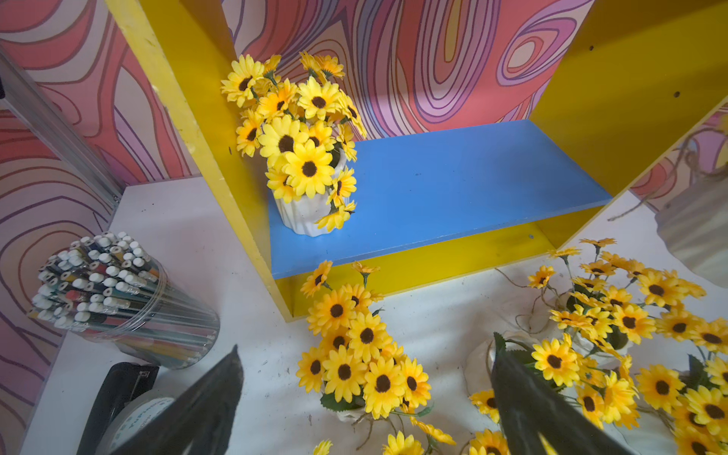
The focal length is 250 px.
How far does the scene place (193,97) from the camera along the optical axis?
0.15 m

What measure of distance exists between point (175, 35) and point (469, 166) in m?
0.38

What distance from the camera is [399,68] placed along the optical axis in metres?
0.56

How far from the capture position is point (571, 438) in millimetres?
61

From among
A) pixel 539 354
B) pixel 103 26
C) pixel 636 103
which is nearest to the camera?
pixel 539 354

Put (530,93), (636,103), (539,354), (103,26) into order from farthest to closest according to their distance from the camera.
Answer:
1. (530,93)
2. (103,26)
3. (636,103)
4. (539,354)

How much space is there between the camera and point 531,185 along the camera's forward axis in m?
0.38

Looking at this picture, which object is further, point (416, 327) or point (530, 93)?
point (530, 93)

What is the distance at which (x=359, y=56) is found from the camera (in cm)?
51.3

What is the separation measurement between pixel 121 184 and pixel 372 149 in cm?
54.7

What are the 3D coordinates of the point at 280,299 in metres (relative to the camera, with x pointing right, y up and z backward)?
(-0.109, -0.091, -0.325)

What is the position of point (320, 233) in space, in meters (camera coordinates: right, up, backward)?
(-0.055, -0.011, -0.310)

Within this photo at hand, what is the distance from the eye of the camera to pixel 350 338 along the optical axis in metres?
0.24

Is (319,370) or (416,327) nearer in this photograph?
(319,370)

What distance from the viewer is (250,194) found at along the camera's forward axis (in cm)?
24.4

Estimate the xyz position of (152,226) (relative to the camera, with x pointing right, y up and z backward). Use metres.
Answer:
(-0.401, -0.004, -0.480)

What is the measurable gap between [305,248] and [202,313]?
0.584 ft

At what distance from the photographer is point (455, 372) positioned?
36.4 cm

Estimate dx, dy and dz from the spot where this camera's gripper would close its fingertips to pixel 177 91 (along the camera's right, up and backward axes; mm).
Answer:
(-96, 114, -35)

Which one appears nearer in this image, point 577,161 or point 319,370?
point 319,370

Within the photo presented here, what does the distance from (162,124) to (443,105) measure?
62.0 centimetres

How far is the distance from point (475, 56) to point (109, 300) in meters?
0.73

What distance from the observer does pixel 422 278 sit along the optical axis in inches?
17.14

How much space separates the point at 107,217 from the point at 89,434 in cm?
39.2

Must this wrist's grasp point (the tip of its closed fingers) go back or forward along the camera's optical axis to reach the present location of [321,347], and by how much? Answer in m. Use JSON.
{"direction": "forward", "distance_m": 0.157}

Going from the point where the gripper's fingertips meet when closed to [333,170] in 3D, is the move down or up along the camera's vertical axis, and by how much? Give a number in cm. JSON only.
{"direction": "up", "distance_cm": 9.0}

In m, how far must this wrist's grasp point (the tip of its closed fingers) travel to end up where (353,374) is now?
0.14
